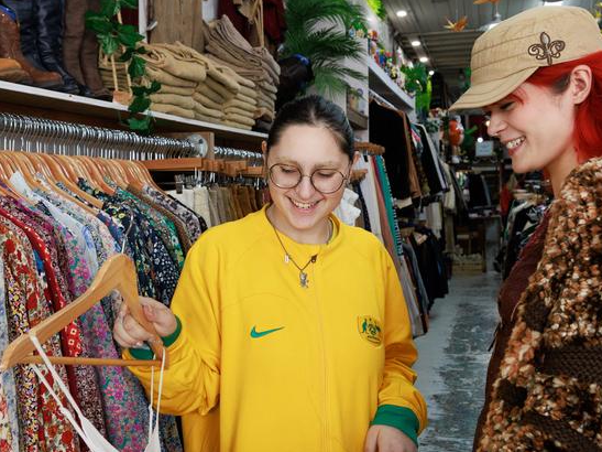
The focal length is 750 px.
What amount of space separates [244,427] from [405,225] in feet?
18.8

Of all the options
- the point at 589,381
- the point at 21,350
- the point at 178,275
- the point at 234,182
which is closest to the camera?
the point at 589,381

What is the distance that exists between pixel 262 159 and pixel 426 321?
2897 millimetres

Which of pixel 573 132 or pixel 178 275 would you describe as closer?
pixel 573 132

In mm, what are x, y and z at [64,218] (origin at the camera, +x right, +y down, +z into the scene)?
(-591, -17, 1866)

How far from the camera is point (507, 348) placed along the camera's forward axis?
107cm

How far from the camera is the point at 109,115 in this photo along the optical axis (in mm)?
2926

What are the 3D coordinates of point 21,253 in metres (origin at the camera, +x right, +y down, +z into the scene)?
(-0.61, 0.06, 1.62)

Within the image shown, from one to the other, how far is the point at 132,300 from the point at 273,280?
42 centimetres

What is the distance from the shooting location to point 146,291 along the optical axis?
208cm

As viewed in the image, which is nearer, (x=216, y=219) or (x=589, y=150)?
(x=589, y=150)

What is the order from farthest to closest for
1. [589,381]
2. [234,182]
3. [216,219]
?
1. [234,182]
2. [216,219]
3. [589,381]

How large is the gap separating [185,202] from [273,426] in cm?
127

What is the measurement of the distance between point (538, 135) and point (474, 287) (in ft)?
32.7

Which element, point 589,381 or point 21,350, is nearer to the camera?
point 589,381

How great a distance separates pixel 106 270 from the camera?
130cm

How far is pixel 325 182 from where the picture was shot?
1.75 m

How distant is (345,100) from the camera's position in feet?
19.0

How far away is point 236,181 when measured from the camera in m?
3.50

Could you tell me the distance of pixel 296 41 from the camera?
561 cm

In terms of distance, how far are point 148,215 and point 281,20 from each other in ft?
11.4

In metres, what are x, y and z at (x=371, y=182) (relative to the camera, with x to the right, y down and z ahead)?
(0.46, -0.28, 4.89)

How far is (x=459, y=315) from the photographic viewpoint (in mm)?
8618
